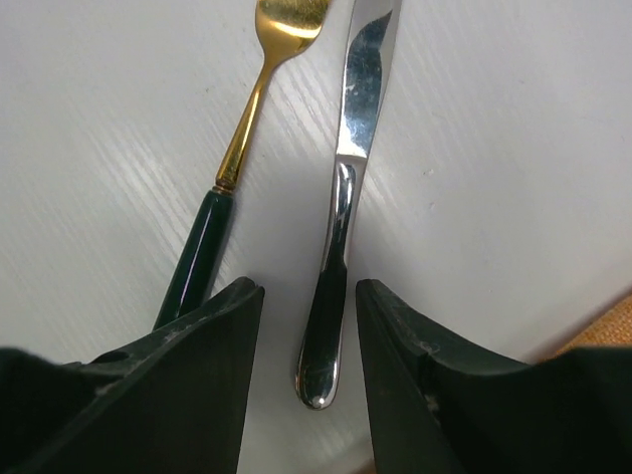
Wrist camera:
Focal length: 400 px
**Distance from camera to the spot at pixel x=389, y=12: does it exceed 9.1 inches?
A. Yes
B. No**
B.

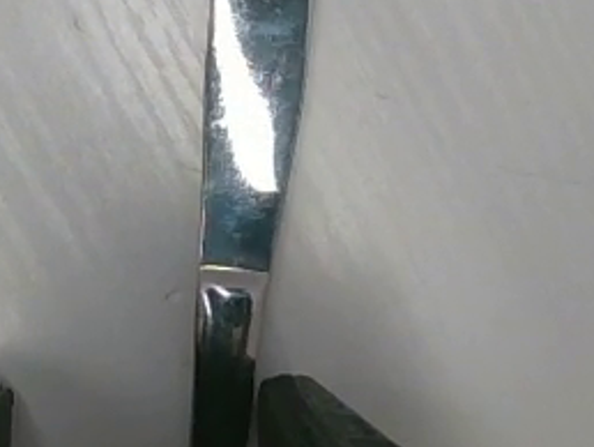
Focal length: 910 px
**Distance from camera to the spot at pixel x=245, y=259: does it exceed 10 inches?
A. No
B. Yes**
A.

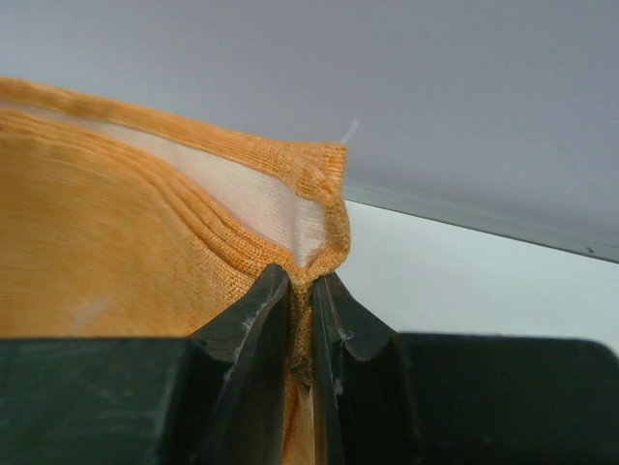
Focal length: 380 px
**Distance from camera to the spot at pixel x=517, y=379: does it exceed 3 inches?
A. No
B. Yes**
A.

